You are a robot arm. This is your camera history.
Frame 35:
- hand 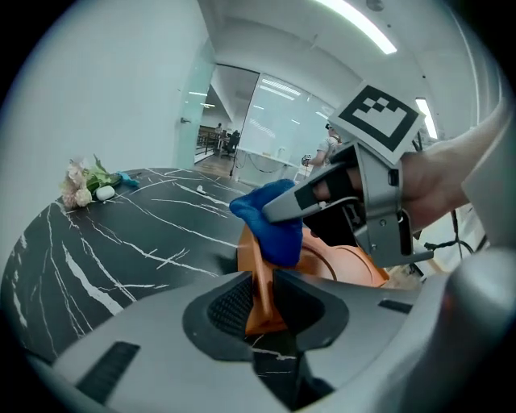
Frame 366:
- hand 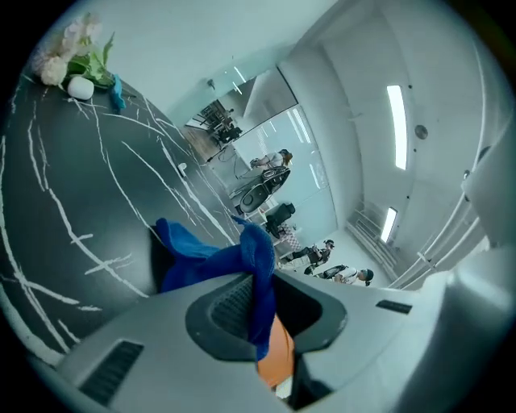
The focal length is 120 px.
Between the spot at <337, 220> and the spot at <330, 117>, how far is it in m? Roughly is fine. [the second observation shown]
approx. 3.29 m
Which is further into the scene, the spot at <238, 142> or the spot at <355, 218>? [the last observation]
the spot at <355, 218>
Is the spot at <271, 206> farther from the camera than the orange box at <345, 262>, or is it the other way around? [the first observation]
the orange box at <345, 262>
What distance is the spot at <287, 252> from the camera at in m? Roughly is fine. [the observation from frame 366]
approx. 3.72 m
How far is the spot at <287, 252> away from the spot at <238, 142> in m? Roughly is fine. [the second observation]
approx. 3.37 m
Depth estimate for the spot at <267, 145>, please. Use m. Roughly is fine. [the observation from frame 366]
approx. 2.51 m
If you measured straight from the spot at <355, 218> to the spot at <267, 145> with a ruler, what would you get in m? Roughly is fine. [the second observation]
approx. 4.03 m
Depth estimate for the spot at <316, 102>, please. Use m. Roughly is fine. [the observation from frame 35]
approx. 2.08 m
